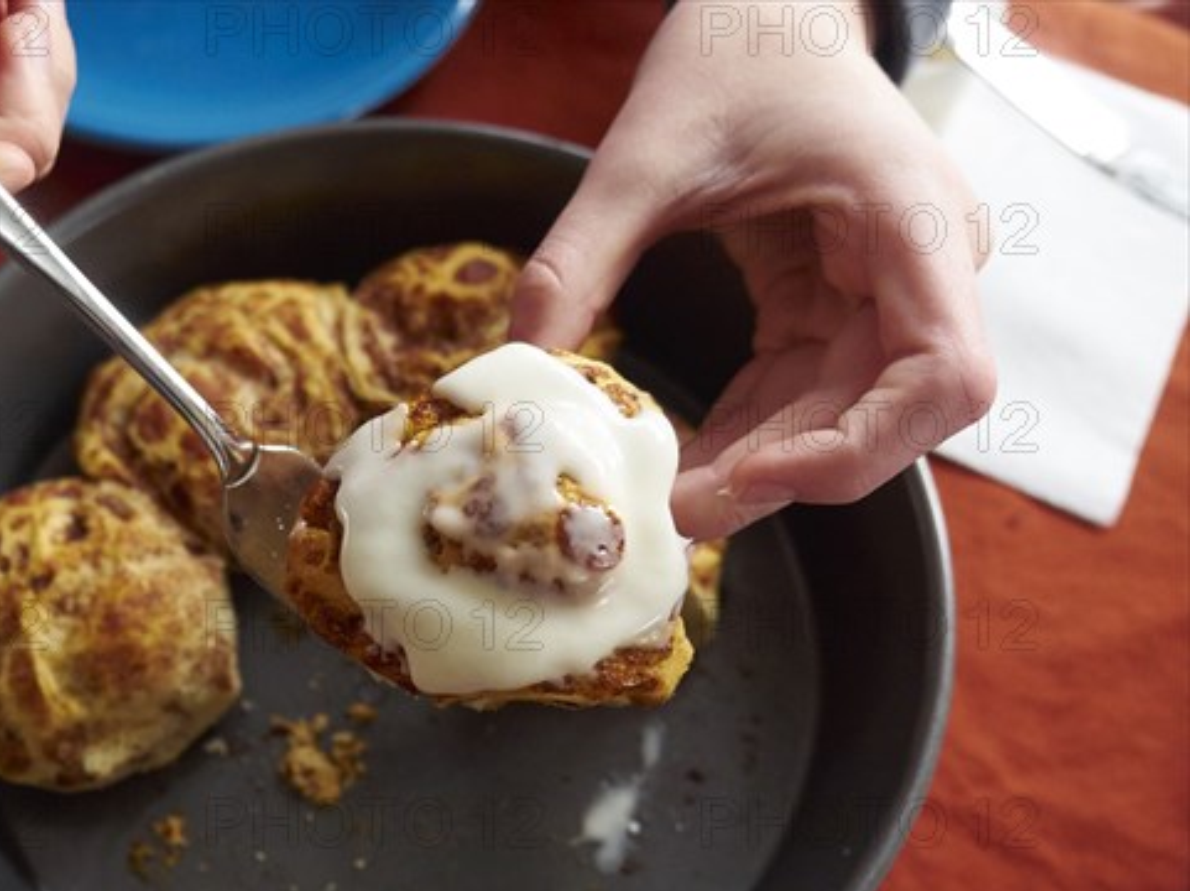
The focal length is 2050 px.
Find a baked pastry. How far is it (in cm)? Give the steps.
Pixel: (505, 538)
Opposite edges: (288, 558), (674, 528)
Span in the image = √((674 - 288)² + (558 - 528)²) = 387 px
Actual span ≈ 7.3 cm
Distance = focal length × actual span / span in the image = 2050 × 7.3 / 387 = 38.7 cm
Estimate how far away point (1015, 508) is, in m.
0.52
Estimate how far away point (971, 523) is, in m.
0.52
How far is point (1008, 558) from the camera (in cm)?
51.3
